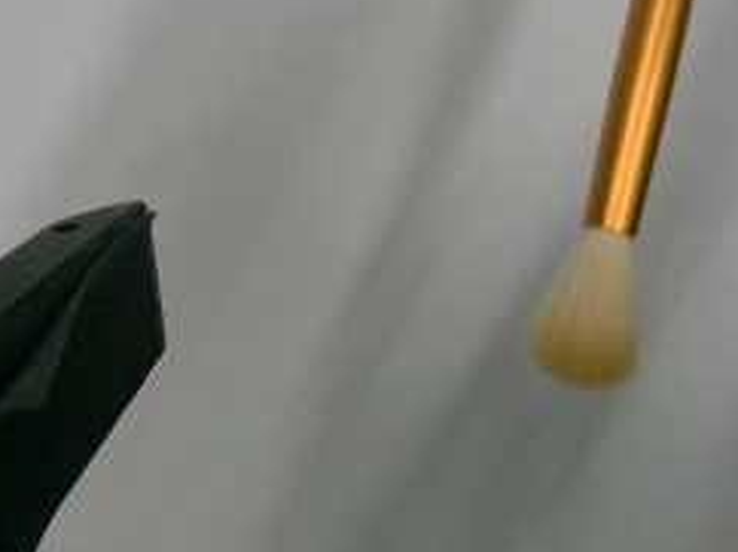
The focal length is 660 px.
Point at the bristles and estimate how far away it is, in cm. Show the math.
Location: (590, 312)
Opposite edges: (583, 233), (583, 385)
Apparent size = 385 - 233 = 152 px
Actual size ≈ 3.5 cm
Distance from the camera = focal length · actual size / apparent size = 660 · 3.5 / 152 = 15.2 cm
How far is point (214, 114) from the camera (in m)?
0.15
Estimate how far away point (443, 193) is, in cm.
15.2
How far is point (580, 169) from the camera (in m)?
0.15
